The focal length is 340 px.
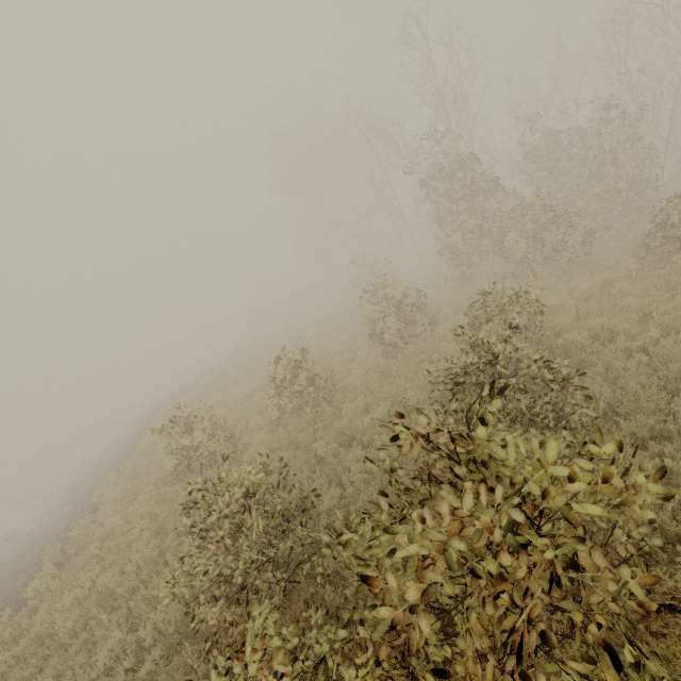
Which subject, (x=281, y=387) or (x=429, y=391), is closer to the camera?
(x=429, y=391)

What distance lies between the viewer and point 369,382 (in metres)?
9.80

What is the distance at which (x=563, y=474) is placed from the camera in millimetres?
2041

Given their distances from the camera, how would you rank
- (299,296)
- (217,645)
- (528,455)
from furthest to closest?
(299,296), (217,645), (528,455)

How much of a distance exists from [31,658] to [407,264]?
2422 cm

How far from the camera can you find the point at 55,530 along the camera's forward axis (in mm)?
10297

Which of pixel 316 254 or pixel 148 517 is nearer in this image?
pixel 148 517

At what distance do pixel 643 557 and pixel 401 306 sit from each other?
9062mm

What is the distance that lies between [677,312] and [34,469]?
84.3 feet

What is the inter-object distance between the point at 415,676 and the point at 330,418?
19.2ft

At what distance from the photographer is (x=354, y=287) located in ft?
70.8

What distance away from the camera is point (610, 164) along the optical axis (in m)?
13.4

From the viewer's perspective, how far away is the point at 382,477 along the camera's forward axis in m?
6.52

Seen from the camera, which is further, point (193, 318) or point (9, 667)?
point (193, 318)

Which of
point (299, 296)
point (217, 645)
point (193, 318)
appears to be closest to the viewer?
point (217, 645)

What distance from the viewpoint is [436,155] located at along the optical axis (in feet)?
41.2

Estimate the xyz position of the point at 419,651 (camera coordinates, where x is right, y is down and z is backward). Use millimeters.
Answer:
(946, 3713, -4062)

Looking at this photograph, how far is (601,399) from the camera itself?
5840mm

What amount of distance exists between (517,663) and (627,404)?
6239mm

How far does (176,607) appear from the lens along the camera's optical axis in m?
5.39

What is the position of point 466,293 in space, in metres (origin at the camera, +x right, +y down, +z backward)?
(5.22, -1.96, -14.10)

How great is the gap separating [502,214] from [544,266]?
265cm
